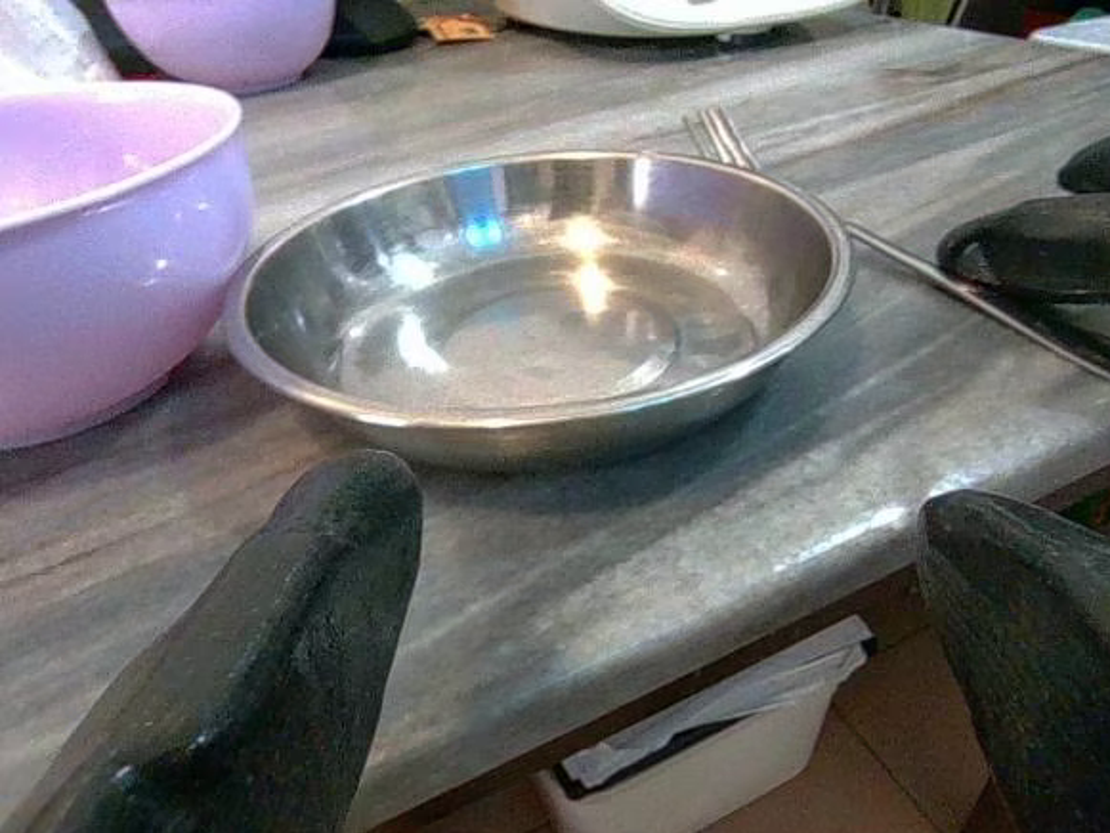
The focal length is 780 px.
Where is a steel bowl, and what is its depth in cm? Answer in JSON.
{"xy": [566, 306], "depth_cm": 23.0}
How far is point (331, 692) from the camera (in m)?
0.071
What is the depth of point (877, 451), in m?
0.176
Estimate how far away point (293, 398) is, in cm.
15.7
